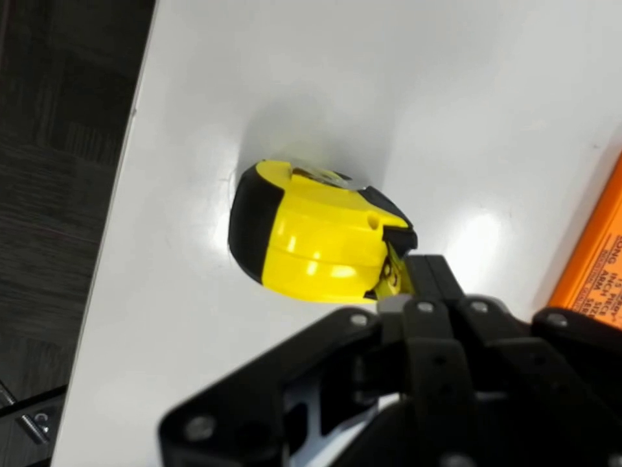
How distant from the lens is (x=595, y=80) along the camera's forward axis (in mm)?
258

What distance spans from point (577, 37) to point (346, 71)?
126 millimetres

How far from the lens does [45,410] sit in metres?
1.549

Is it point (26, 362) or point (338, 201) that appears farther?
point (26, 362)

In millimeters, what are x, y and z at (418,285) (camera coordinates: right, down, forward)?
(33, 16, 142)

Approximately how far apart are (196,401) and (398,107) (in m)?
0.201

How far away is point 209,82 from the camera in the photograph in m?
0.238

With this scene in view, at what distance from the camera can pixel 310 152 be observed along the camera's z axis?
25.8cm

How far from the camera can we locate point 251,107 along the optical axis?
0.803 feet

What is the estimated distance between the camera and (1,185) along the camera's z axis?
1.322 m

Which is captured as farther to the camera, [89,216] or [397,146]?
[89,216]

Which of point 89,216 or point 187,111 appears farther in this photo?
point 89,216

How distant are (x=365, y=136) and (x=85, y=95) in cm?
118.3

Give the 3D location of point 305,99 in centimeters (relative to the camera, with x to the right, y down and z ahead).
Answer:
(-0.3, -6.9, 24.6)

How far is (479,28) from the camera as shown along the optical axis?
0.240m

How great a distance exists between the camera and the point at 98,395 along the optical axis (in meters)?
0.307

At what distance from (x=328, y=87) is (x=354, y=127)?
25 millimetres
